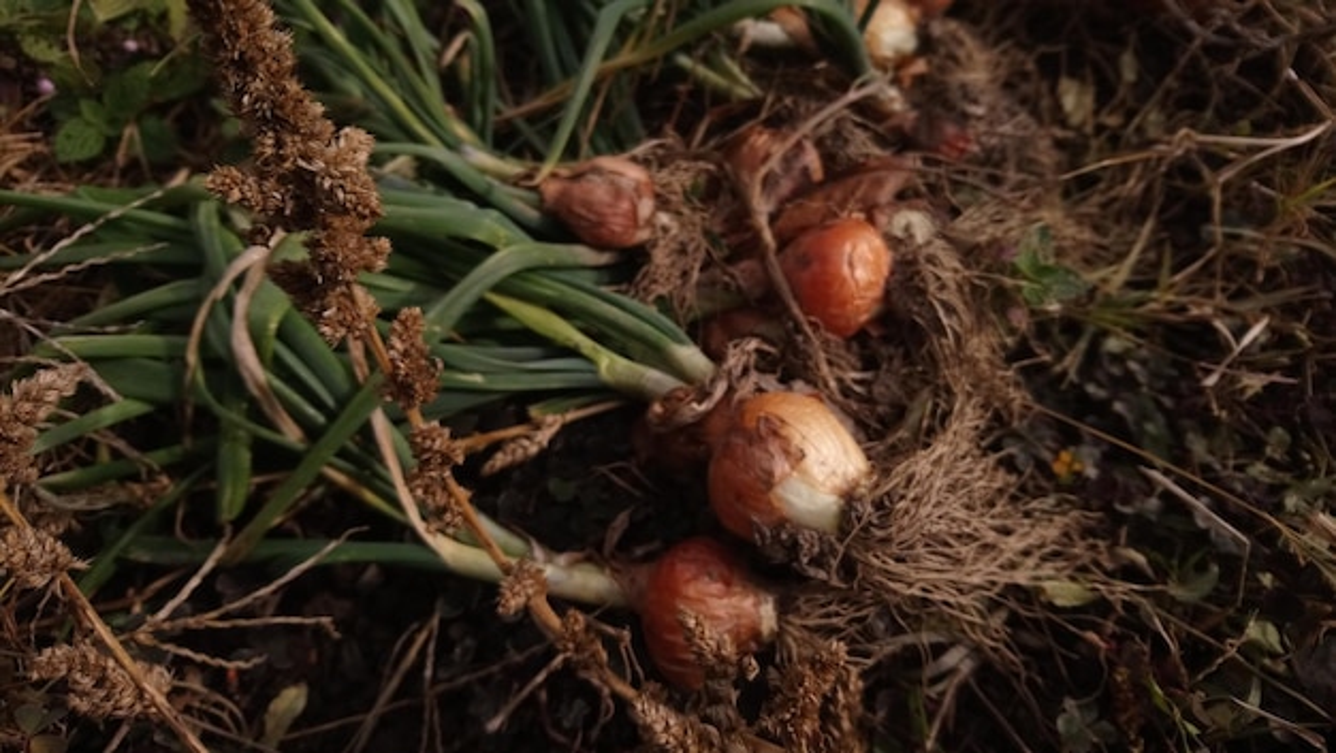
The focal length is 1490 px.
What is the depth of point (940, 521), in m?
0.646
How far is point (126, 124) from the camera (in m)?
0.719
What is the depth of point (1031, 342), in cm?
71.0
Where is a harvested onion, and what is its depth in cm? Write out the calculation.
Location: (784, 466)
Edge pixels: (709, 489), (856, 442)
Span in pixels = √((856 - 709)² + (489 - 442)²) = 154 px
True span ≈ 6.5 cm
Depth = focal length × true span / span in pixels = 1490 × 6.5 / 154 = 62.9 cm
